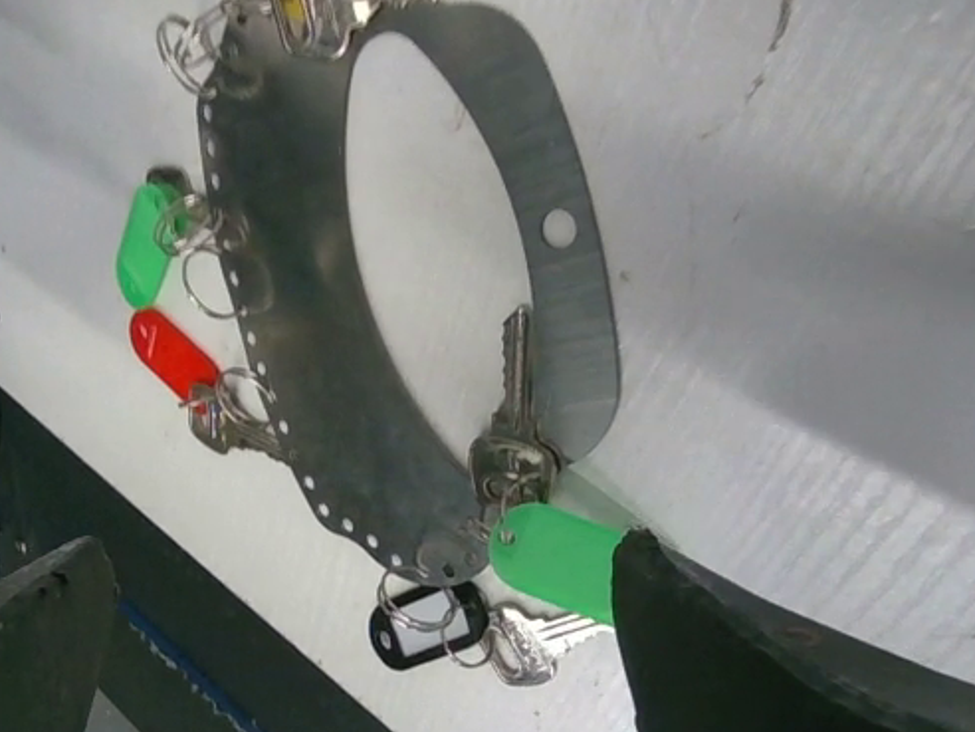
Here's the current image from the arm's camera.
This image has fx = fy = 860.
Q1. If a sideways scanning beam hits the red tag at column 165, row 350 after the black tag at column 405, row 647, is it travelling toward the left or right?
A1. left

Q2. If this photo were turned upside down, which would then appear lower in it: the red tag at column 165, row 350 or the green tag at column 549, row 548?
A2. the red tag

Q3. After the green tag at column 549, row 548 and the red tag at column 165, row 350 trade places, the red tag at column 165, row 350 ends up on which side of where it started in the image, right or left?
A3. right

